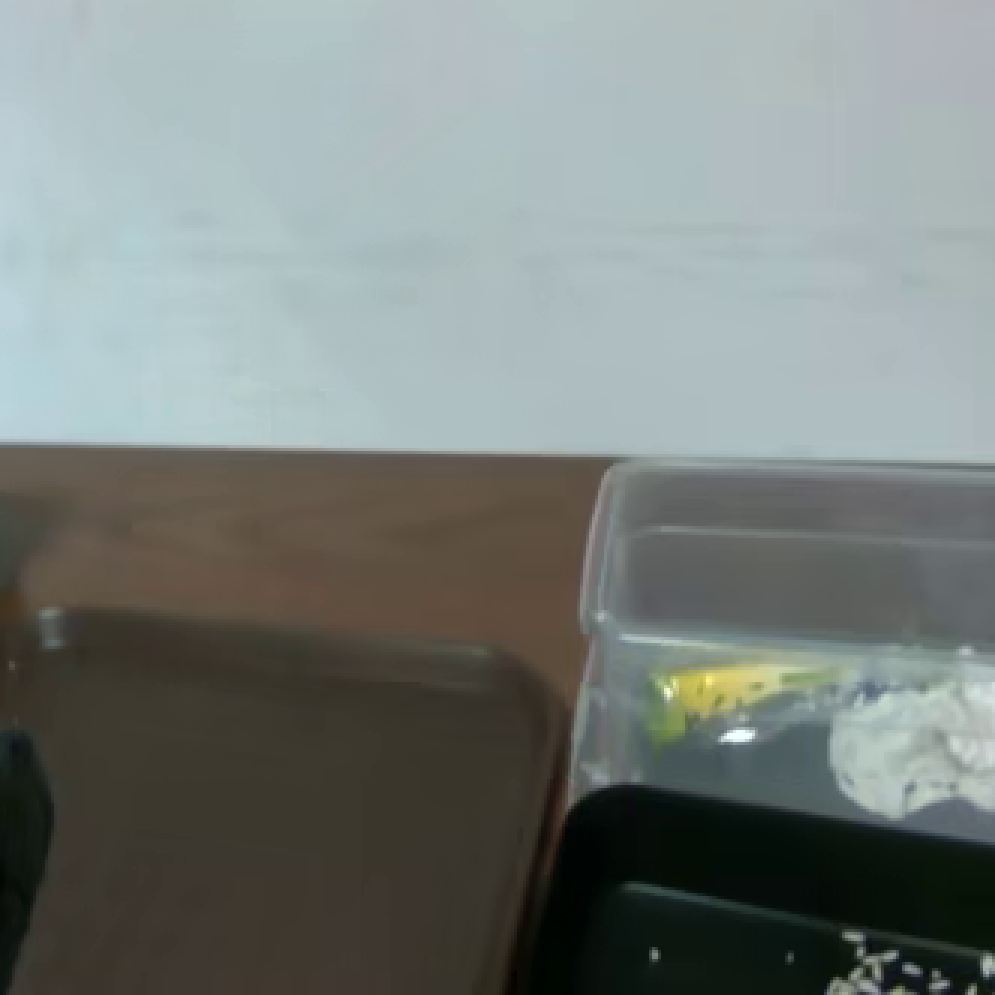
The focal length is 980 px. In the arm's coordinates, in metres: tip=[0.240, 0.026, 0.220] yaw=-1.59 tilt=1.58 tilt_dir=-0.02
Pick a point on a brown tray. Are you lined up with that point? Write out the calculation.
Brown tray: at (308, 774)
Spot straight below the gripper: below the picture
Offset right in the picture: about -0.098 m
Offset up in the picture: about 0.245 m
Picture right, in the arm's axes = (cos(yaw), sin(yaw)) = (cos(-1.59), sin(-1.59)) = (-0.019, -1.000)
Picture up, in the arm's axes = (-sin(yaw), cos(yaw)) = (1.000, -0.019)
Move = offset right * picture right + offset up * picture up = -0.098 * (-0.019, -1.000) + 0.245 * (1.000, -0.019) = (0.247, 0.093) m
New position = tip + move = (0.240, 0.026) + (0.247, 0.093) = (0.487, 0.119) m
Distance to move = sqrt(0.247^2 + 0.093^2) = 0.264 m
Lined up (within 0.02 m)? 0.264 >= 0.02, so no
